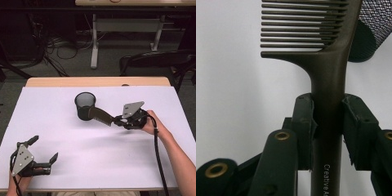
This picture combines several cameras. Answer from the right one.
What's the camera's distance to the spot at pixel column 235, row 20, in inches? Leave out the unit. 8.5
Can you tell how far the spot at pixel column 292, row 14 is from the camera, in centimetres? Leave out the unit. 8.5
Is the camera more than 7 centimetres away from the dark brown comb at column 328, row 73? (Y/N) Y.
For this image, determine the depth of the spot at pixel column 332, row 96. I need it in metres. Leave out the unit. 0.090
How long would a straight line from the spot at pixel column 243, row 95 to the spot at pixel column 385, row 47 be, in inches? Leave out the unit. 8.2
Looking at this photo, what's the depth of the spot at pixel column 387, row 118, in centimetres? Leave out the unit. 19.2
